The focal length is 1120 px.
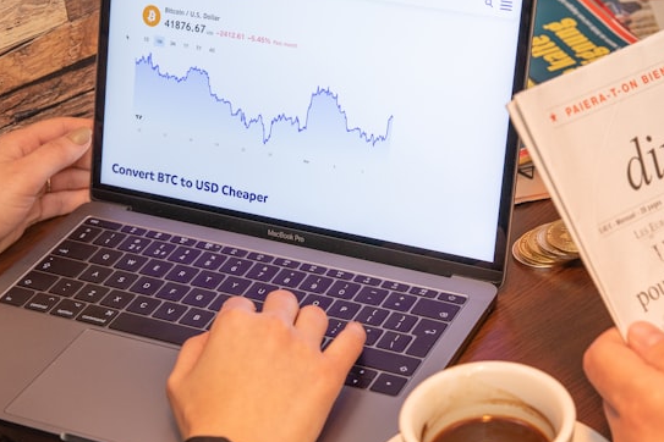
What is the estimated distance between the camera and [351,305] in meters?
0.87

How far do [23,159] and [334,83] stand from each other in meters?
0.31

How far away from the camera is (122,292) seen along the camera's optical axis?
94 cm

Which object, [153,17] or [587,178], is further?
[153,17]

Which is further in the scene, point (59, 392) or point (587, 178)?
point (59, 392)

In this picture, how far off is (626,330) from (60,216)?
608 mm

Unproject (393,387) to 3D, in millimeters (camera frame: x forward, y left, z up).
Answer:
(792, -43, -118)

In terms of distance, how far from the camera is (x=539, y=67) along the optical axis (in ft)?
3.66

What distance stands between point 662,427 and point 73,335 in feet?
1.57

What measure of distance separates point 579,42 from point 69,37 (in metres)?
0.51

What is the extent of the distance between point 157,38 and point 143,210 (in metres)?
0.16

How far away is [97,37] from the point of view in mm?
1129

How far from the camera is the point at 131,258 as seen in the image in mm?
973

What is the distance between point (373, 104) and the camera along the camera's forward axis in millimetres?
896

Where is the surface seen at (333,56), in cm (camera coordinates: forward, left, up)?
(91, 0, 13)

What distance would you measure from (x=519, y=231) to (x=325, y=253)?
18 cm

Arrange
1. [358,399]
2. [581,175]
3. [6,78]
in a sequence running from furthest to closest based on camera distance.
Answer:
[6,78] > [358,399] > [581,175]

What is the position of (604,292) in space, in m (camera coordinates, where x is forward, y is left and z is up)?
(0.66, -0.16, -0.04)

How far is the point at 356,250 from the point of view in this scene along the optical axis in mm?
921

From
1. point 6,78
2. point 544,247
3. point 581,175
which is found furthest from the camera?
point 6,78

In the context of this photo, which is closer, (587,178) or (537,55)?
(587,178)

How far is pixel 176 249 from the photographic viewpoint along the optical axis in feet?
3.19

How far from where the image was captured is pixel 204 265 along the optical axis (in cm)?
95
